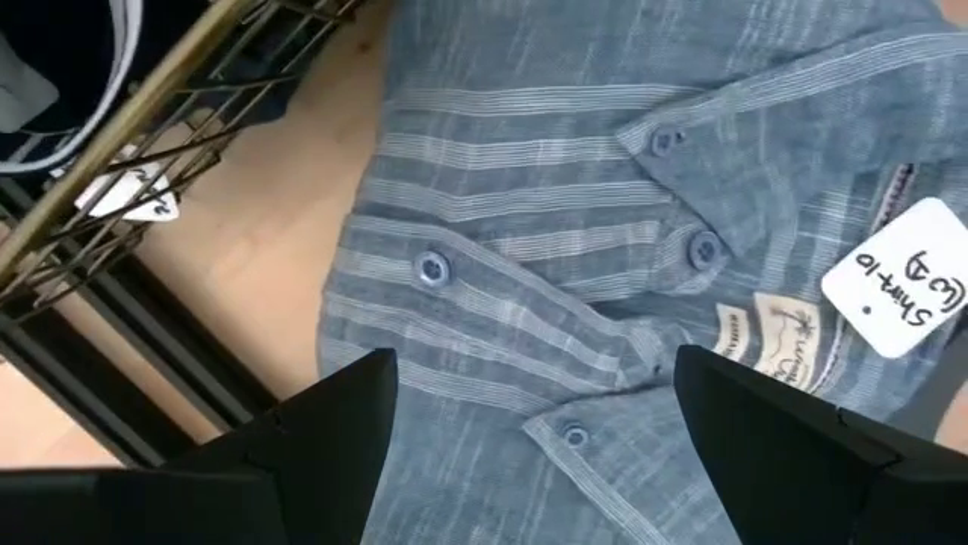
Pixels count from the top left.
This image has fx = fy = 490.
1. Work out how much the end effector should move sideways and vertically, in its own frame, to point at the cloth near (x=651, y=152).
4.0 cm to the right, 4.0 cm up
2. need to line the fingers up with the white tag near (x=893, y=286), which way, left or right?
right
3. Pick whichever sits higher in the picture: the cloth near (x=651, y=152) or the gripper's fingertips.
the cloth near (x=651, y=152)
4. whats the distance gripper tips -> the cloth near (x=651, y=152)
8.1 cm
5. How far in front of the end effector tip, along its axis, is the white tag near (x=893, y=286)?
5.8 cm
